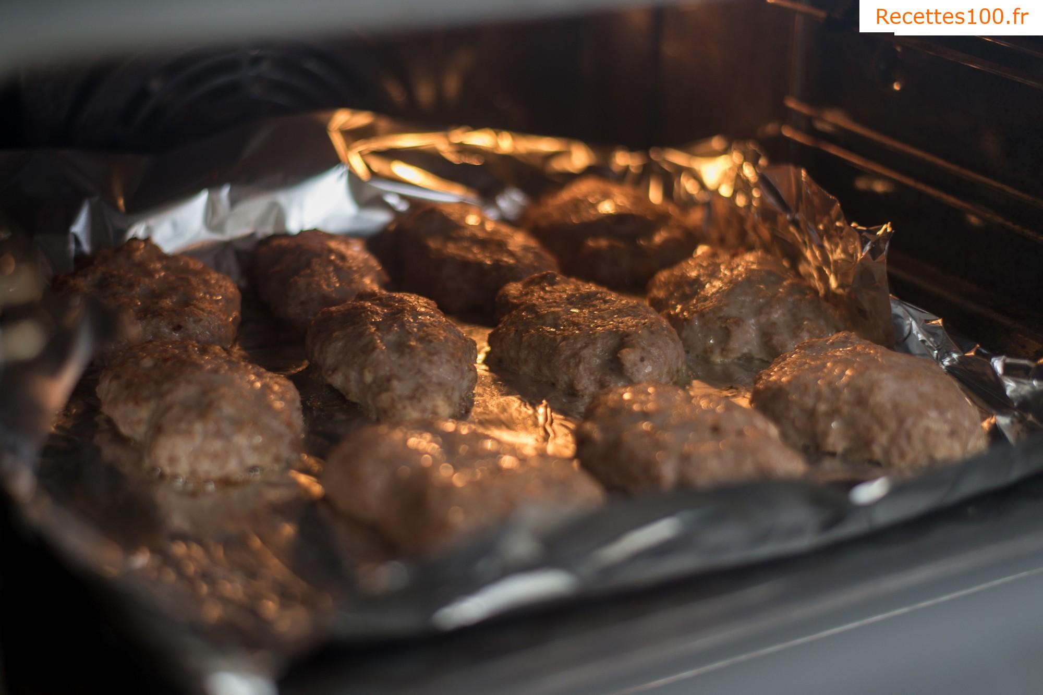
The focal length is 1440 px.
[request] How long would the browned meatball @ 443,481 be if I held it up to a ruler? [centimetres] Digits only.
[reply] 8.0
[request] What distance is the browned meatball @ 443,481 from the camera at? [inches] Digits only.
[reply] 16.0
